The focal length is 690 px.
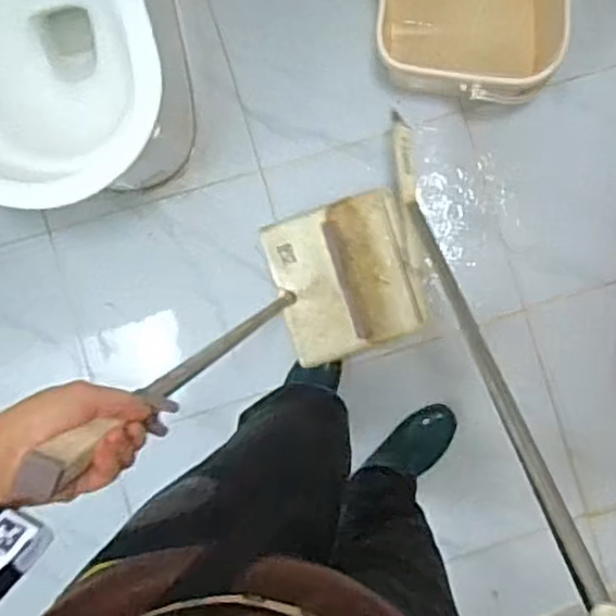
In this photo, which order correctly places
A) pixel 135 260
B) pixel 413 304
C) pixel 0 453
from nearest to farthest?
1. pixel 0 453
2. pixel 413 304
3. pixel 135 260

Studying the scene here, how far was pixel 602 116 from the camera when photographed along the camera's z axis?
47.99 inches

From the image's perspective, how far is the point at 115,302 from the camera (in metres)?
1.375

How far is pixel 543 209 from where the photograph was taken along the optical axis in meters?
1.259

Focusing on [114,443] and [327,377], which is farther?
[327,377]

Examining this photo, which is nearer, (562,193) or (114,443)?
(114,443)

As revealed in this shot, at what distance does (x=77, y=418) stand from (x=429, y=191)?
88.9 cm

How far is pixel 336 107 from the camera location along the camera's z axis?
1277mm

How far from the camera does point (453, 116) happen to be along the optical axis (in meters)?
1.239

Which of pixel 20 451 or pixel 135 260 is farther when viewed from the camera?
pixel 135 260

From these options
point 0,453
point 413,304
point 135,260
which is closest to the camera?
point 0,453

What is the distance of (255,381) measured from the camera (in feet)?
4.483

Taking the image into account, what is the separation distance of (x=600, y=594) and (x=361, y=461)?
83.2cm

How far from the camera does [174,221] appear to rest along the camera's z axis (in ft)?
4.382

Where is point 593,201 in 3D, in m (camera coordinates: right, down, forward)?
(0.546, -0.202, 1.242)

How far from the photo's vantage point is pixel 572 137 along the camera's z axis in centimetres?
123.1

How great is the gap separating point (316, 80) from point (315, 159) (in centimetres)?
15.0

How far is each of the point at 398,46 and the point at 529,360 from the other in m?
0.647

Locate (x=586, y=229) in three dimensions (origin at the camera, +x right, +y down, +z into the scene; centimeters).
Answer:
(53.3, -14.9, 125.4)

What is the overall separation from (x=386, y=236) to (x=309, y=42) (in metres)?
0.404

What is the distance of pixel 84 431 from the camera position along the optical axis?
1.658 ft

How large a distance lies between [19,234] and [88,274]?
13.3cm

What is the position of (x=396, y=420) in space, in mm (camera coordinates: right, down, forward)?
(170, 205, 1317)
